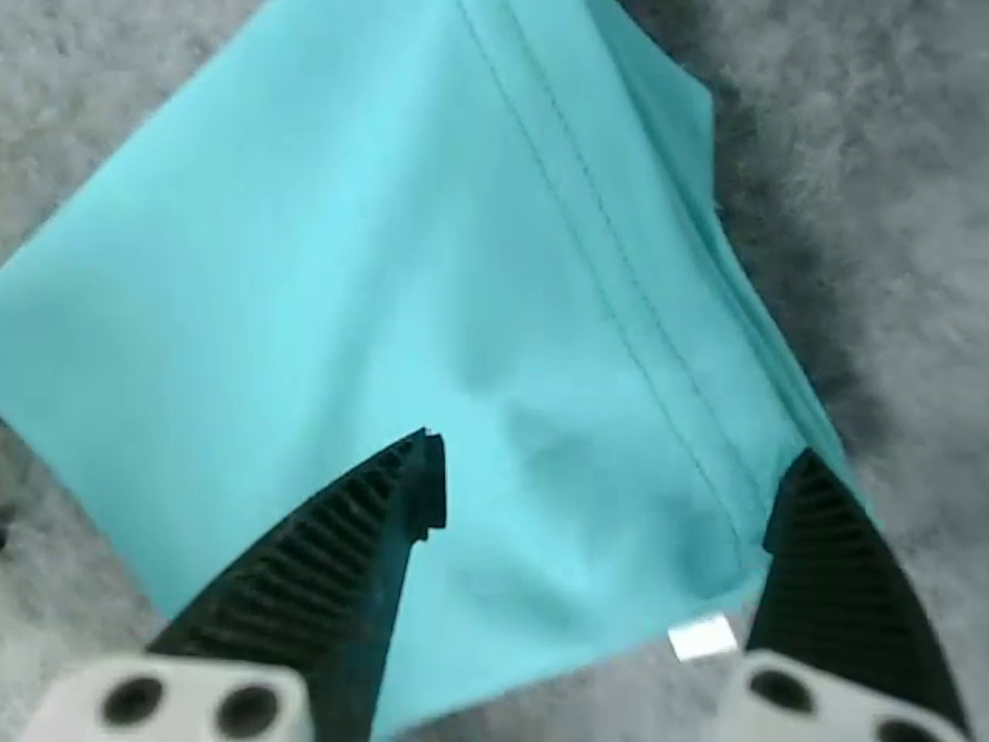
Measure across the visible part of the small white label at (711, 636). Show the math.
Physical span: about 1.5 cm
Endpoints: (672, 647), (733, 630)
Span in the image = sqrt((733 - 672)^2 + (647 - 630)^2) = 63 px
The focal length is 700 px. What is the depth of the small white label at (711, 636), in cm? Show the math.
Distance = focal length * physical span / span in the image = 700 * 1.5 / 63 = 16.7 cm
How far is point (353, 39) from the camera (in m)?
0.139
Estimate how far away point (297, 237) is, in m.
0.153
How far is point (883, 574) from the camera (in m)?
0.093
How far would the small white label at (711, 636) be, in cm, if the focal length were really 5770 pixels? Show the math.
Distance = focal length * physical span / span in the image = 5770 * 1.5 / 63 = 137.4 cm
